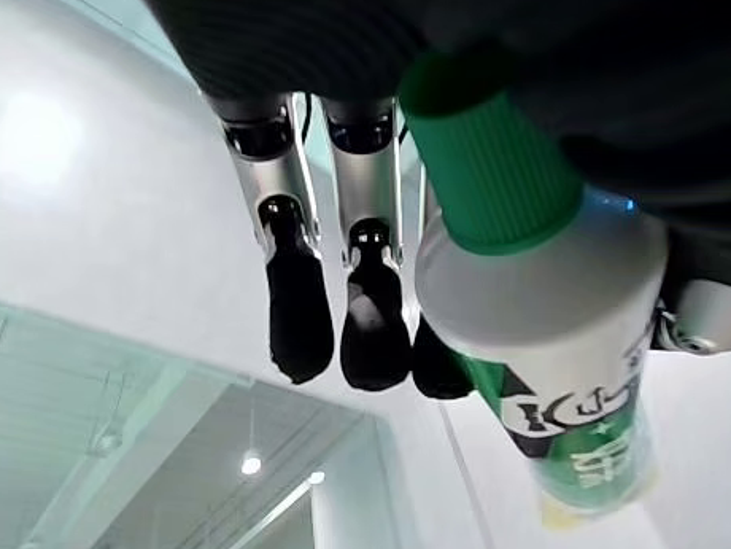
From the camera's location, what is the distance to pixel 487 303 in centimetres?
9.8

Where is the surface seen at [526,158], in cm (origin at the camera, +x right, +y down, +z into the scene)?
(2.2, -1.5, 6.6)

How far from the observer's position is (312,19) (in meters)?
0.074

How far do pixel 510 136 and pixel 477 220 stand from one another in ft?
0.073

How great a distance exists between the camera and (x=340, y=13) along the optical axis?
7.1 centimetres

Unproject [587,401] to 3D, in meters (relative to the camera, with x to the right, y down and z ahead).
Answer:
(0.055, 0.032, 0.115)

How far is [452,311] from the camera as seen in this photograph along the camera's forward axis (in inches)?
4.03

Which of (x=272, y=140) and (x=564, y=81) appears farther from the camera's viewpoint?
(x=272, y=140)

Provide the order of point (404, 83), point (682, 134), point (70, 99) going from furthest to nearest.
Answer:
point (70, 99), point (404, 83), point (682, 134)

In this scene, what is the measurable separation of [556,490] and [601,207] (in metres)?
0.110

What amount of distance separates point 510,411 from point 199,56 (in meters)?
0.098

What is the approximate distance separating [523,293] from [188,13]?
0.069m

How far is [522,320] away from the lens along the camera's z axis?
0.318 ft

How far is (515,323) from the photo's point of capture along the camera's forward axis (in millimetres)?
97

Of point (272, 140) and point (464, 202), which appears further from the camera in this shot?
point (272, 140)

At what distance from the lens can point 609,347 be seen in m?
0.099

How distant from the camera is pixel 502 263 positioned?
0.092 meters

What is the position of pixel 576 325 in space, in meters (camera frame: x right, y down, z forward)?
(0.041, 0.010, 0.092)

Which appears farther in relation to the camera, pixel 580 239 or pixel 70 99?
pixel 70 99

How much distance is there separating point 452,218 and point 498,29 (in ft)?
0.149

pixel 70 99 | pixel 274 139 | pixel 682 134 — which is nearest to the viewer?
pixel 682 134

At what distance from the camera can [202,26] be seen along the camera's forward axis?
0.242 feet
